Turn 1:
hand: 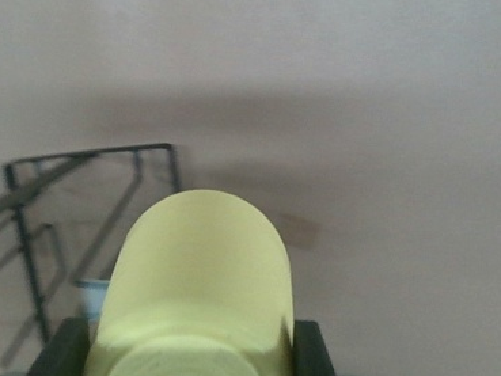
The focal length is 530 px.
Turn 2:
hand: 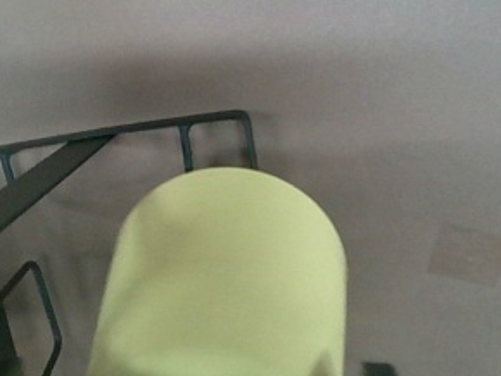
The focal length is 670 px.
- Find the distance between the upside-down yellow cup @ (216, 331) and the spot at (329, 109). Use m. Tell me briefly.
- roughly 0.150 m
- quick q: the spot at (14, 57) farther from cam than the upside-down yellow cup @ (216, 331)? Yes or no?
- yes
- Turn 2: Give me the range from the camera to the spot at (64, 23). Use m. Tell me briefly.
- Looks like 0.272 m.
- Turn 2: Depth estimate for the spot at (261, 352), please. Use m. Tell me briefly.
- The camera is 0.143 m from the spot at (261, 352).
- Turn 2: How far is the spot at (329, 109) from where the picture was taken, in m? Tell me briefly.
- 0.275 m, roughly.
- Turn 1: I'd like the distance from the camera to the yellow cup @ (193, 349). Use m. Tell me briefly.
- It's roughly 0.133 m from the lens.
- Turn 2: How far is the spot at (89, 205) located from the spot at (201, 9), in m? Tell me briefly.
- approx 0.099 m
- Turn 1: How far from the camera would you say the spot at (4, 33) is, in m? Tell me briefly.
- The spot at (4, 33) sits about 0.371 m away.
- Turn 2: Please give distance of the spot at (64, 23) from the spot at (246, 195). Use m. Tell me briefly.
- approx 0.135 m
